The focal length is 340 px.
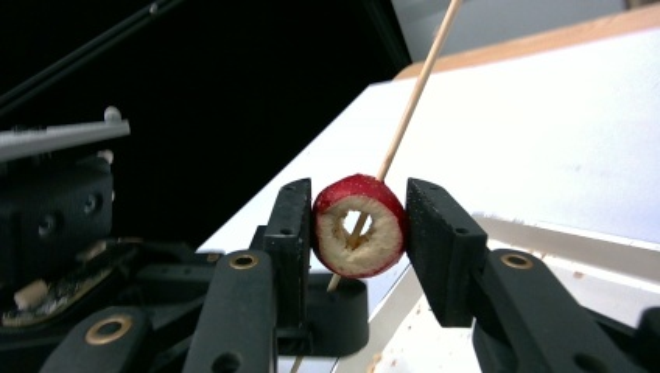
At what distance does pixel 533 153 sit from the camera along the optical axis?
254mm

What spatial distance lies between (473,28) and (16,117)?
5.337 ft

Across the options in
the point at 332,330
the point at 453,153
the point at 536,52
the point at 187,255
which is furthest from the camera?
the point at 536,52

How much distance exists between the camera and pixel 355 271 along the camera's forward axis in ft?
0.27

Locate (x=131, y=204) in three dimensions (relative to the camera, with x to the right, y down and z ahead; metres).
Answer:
(-0.636, 0.059, 1.082)

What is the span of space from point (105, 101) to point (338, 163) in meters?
0.91

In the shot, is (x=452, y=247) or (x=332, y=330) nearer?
(x=452, y=247)

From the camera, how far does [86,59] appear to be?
94.6cm

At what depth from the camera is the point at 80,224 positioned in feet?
0.40

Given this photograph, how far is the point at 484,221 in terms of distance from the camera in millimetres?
212

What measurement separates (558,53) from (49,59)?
1.17 meters

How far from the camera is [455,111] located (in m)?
0.37

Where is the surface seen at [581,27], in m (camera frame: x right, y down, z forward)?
(0.290, -0.183, 0.387)

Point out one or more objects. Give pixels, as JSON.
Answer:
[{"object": "cored red fruit", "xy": [358, 226]}]

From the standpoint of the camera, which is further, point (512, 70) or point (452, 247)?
point (512, 70)

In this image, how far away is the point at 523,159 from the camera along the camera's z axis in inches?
10.03

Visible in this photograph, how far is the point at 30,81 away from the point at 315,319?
3.802ft

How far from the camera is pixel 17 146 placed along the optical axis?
0.339 feet
